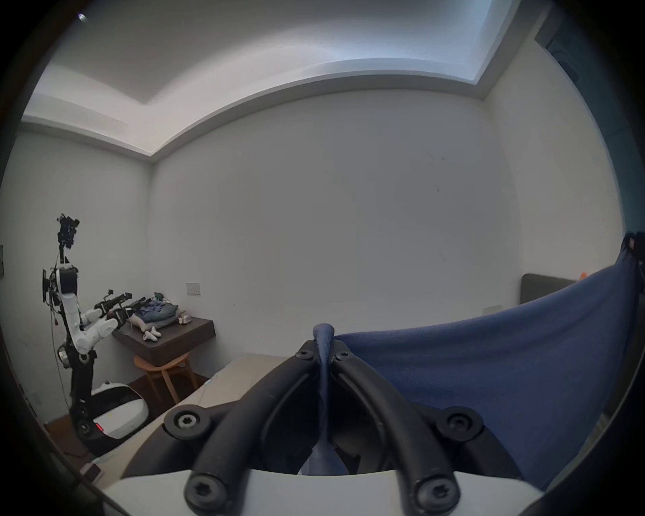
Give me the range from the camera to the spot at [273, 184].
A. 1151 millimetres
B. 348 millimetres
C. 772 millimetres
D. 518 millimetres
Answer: A. 1151 millimetres
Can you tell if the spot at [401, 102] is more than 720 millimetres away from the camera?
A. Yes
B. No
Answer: A. Yes
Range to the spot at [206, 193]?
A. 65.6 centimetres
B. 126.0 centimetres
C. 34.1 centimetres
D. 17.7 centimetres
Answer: B. 126.0 centimetres
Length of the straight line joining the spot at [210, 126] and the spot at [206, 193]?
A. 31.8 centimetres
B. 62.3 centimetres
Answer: B. 62.3 centimetres
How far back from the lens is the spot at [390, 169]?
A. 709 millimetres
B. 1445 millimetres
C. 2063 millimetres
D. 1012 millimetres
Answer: D. 1012 millimetres
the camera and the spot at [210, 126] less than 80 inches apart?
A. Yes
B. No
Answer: A. Yes
